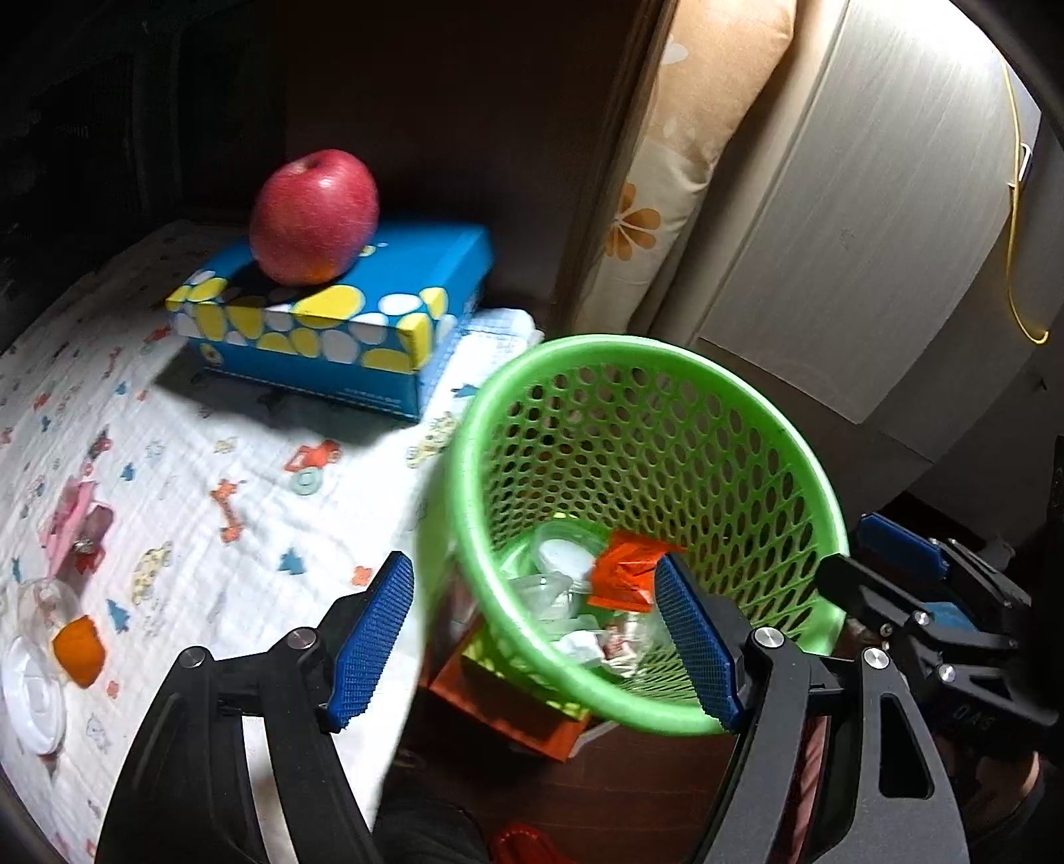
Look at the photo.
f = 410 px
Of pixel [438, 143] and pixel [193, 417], pixel [438, 143] is higher.
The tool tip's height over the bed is 9 cm.
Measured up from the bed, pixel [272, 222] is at 14 cm.
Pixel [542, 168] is 14 cm above the bed.
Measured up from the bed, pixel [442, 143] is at 15 cm.
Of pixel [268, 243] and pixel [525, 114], pixel [268, 243] is lower.
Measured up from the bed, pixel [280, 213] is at 14 cm.
